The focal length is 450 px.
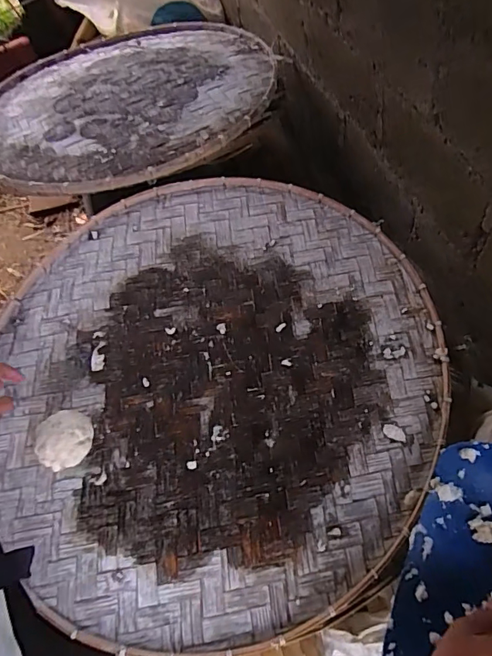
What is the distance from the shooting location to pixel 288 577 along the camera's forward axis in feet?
1.951

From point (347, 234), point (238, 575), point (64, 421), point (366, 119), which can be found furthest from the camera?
point (366, 119)

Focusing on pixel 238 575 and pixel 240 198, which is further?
pixel 240 198

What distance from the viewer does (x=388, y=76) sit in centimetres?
70.9

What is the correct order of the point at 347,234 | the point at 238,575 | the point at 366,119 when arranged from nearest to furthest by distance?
the point at 238,575 < the point at 347,234 < the point at 366,119

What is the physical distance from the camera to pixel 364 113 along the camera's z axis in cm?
85.6

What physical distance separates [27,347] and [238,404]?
36.2cm

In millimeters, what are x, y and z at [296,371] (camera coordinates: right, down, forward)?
(81, 65, 688)

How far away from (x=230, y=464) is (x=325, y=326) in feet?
0.826

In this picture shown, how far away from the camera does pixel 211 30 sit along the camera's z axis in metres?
1.169

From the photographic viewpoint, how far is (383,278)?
73.4cm

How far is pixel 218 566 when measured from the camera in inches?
24.08

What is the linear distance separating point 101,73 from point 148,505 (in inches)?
37.52

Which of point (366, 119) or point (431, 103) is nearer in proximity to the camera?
point (431, 103)

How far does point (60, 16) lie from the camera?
1630mm

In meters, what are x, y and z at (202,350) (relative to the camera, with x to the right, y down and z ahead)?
(-0.064, 0.032, 0.728)

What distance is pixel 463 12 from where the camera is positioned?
48.9 centimetres

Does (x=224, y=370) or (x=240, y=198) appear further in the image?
(x=240, y=198)

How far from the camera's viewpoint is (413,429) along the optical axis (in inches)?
25.04

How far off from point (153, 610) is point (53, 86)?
1080mm

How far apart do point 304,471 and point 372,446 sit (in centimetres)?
10.3

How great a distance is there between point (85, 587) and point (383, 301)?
1.888 ft

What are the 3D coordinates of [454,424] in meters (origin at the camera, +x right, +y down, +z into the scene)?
(0.333, 0.152, 0.687)
